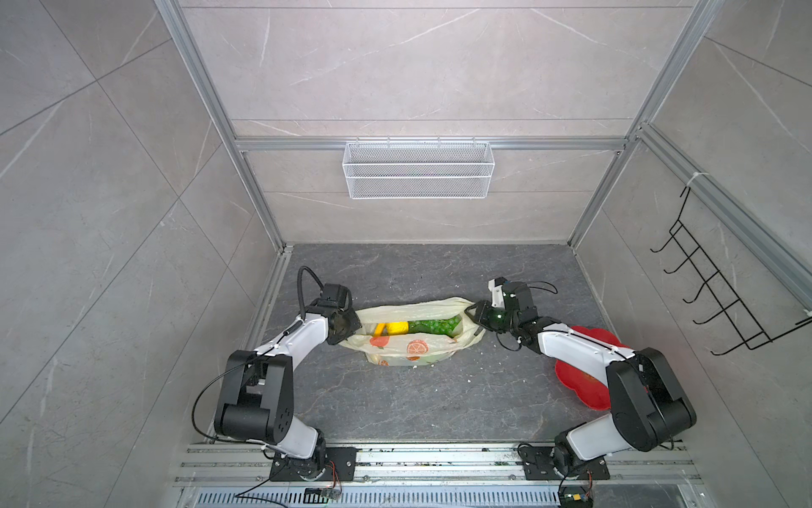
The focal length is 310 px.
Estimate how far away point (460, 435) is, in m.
0.795
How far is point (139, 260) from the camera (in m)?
0.634
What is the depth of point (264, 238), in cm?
119.3
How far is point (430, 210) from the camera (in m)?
1.149
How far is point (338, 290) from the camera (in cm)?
75.6
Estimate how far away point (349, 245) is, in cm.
123.0
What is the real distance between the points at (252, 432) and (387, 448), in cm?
44.2
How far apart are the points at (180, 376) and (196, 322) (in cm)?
13.3
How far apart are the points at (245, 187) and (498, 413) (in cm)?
104.9
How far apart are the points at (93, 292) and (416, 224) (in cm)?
89.9
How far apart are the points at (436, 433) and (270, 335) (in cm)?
58.6
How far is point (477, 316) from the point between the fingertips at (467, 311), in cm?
10.5
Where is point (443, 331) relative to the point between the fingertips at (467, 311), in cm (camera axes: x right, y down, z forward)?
-6.8, 6.7, 4.8
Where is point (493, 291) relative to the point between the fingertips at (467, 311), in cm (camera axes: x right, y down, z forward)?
6.0, -6.4, -6.1
